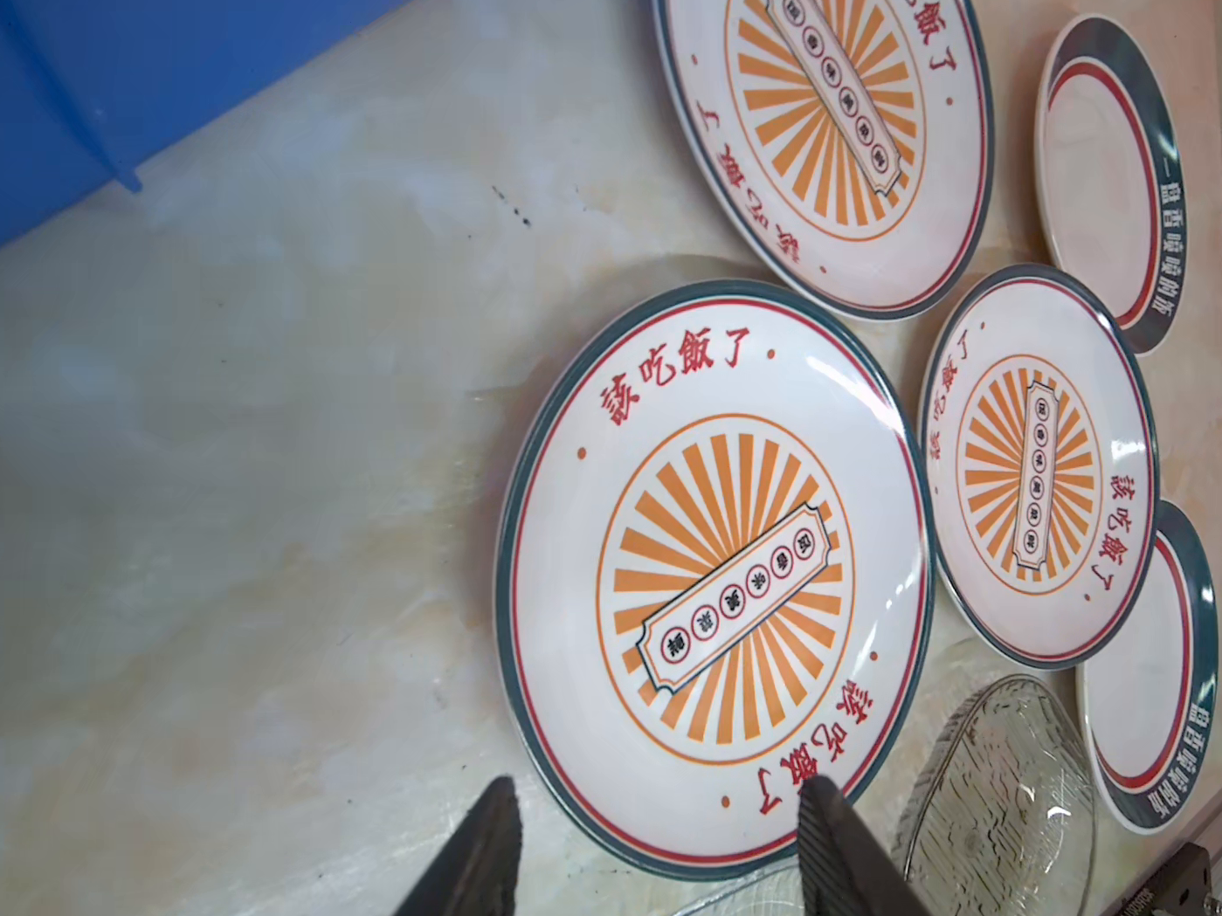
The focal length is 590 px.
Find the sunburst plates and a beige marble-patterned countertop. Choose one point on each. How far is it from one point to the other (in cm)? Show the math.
Sunburst plates: at (713, 581), depth: about 20.4 cm
Beige marble-patterned countertop: at (200, 499), depth: about 13.5 cm
Gap in the image plane: about 12.7 cm
Depth gap = 20.4 - 13.5 = 6.9 cm
Total distance = sqrt(gap in the image plane^2 + depth gap^2) = sqrt(12.7^2 + 6.9^2) = 14.5 cm
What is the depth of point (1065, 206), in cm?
33.2
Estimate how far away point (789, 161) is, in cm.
22.4
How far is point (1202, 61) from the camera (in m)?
0.453
